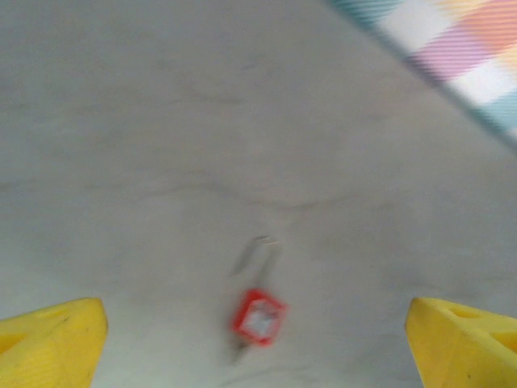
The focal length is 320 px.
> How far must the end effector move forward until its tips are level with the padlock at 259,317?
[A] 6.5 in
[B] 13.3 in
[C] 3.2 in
[A] 6.5 in
